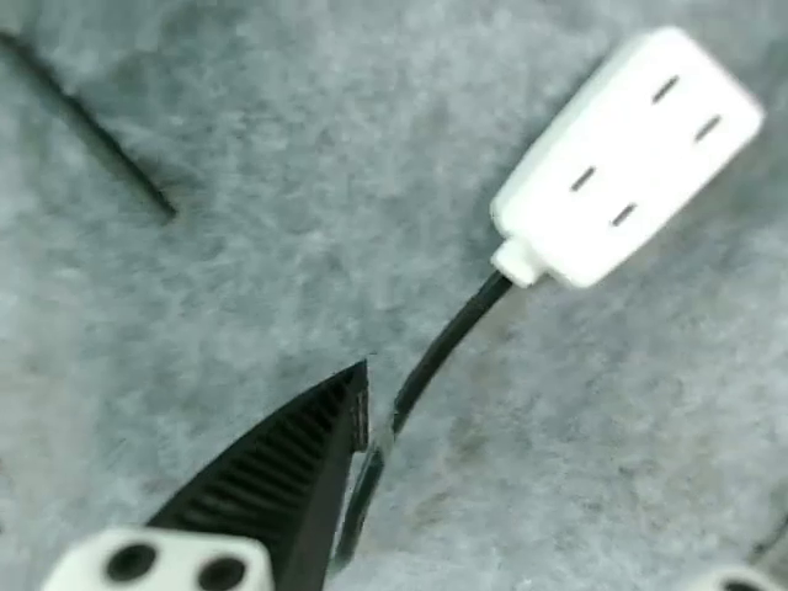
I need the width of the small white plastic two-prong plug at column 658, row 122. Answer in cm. 3.2cm
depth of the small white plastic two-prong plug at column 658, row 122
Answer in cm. 10.9cm
